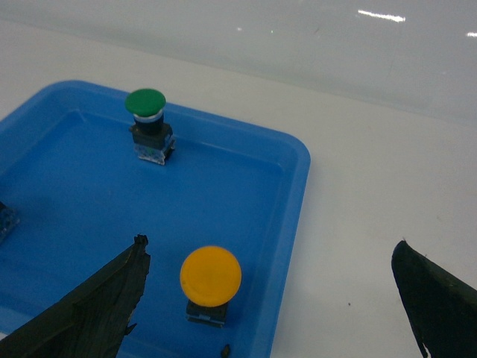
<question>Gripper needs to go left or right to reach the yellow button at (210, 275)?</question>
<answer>Left.</answer>
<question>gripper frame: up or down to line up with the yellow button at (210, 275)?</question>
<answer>Down.</answer>
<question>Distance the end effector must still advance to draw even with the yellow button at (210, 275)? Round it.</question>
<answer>5cm.</answer>
